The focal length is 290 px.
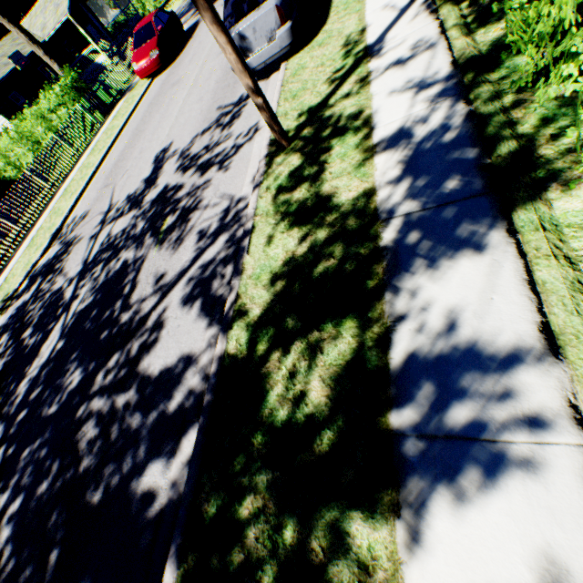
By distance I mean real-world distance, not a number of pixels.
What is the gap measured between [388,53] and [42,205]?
52.7 feet

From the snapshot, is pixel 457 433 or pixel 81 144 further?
pixel 81 144

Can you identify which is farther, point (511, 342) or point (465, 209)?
point (465, 209)

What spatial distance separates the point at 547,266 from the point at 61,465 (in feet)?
20.8

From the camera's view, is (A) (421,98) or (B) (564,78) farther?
(A) (421,98)

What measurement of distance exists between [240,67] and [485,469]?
5280 millimetres

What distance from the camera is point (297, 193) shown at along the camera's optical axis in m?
4.39

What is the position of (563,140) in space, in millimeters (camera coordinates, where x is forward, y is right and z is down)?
(2871, 2678, -1485)

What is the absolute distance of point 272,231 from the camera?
4242 mm

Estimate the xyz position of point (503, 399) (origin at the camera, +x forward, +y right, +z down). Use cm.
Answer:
(208, 151, 77)

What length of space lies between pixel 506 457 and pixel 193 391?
3.20m

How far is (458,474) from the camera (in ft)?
6.59

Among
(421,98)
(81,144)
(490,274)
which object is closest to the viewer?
(490,274)

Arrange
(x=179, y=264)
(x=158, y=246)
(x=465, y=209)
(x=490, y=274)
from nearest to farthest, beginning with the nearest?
(x=490, y=274)
(x=465, y=209)
(x=179, y=264)
(x=158, y=246)

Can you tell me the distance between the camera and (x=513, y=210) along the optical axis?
105 inches

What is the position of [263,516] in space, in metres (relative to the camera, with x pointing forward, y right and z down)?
(2.48, -0.24, 1.92)

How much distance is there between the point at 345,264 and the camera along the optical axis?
10.9ft

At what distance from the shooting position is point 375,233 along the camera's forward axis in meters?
3.32

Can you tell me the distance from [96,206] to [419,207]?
10181 millimetres

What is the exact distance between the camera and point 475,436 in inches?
81.0

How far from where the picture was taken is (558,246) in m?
2.40

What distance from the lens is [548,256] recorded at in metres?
2.36

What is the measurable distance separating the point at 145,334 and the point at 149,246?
2288mm
